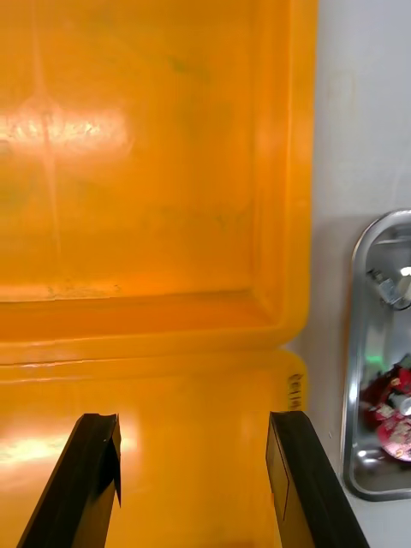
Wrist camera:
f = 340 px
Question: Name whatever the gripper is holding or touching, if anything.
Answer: Nothing that can be seen.

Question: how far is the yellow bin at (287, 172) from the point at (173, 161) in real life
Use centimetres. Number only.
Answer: 9.2

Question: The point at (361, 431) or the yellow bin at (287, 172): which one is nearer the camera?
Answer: yellow bin at (287, 172)

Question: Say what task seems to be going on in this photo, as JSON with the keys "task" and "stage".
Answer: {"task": "possibly moving items between a metal tray and the orange bins", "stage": "gripper open and empty above an orange bin"}

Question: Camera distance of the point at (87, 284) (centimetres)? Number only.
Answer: 26.5

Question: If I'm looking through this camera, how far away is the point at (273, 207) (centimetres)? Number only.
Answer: 22.6

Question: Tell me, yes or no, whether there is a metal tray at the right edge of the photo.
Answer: Yes, a silver metal tray.

